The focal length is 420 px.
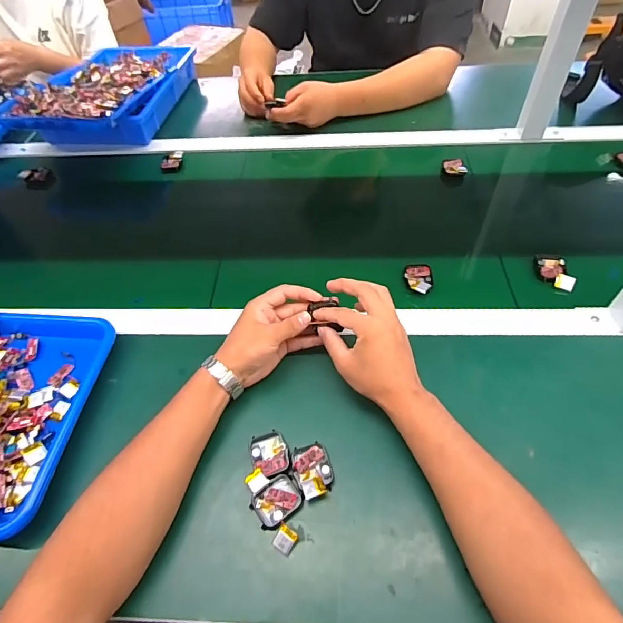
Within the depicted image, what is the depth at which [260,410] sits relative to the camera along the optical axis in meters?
0.460

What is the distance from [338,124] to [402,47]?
24.9cm

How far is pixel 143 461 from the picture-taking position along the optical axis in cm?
38.0

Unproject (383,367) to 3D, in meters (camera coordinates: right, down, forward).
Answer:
(0.071, 0.055, 0.409)

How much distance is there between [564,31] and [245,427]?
2.389ft

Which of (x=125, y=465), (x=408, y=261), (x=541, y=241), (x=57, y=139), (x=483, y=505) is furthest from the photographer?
(x=541, y=241)

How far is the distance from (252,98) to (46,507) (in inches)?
29.28

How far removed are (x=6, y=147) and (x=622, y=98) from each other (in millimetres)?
1217

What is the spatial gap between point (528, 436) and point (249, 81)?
0.772 meters

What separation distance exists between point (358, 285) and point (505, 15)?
250.8 cm

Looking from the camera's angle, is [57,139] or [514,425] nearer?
[514,425]

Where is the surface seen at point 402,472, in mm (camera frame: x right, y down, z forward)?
(91, 162, 418)

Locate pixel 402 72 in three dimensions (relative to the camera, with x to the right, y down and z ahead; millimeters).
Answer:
(171, -451, 784)

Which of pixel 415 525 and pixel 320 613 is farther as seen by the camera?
pixel 415 525

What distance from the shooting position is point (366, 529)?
391 mm

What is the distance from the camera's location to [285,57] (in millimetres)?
1522

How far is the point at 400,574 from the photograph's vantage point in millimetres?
367

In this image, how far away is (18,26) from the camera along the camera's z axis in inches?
38.45

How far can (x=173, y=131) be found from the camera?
88.5cm

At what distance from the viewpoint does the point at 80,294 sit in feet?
3.465

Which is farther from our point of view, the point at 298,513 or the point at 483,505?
the point at 298,513

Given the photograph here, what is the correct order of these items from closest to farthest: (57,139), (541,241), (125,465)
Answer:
(125,465)
(57,139)
(541,241)

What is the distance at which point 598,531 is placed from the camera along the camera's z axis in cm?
37.8
